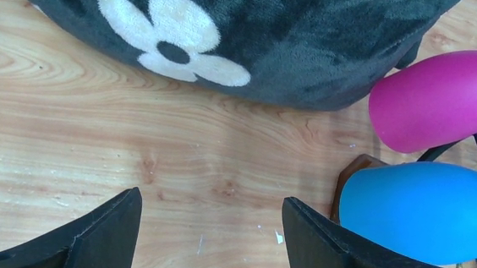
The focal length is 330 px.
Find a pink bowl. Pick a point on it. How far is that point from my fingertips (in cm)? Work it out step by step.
Where the fingertips would meet: pixel (209, 201), depth ≈ 14.9 cm
Pink bowl: pixel (423, 106), depth ≈ 27.6 cm
Ahead = object depth - fingertip depth = 27.6 - 14.9 = 12.7 cm
Right of the fingertips ≈ 18.0 cm
Down from the fingertips ≈ -6.3 cm
Distance = √(ahead² + right² + down²) = √(12.7² + 18.0² + (-6.3)²) = 22.9 cm
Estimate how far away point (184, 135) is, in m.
0.367
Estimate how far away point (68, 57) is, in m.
0.343
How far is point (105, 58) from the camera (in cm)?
35.5
